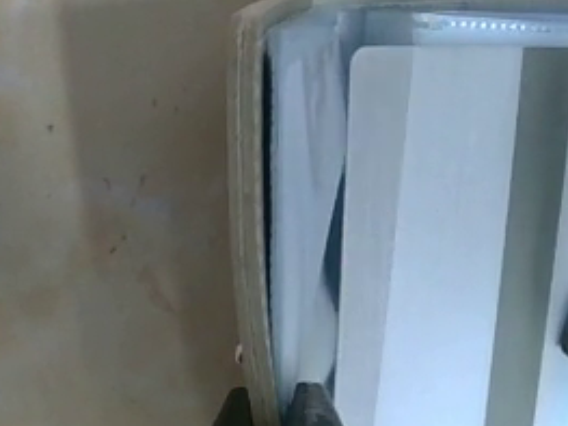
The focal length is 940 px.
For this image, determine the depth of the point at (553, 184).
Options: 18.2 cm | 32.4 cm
18.2 cm
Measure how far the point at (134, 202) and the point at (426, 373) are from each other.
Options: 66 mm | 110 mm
66 mm
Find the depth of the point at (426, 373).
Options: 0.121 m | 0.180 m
0.180 m
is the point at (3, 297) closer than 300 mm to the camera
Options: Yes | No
Yes
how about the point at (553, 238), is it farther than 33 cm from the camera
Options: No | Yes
No
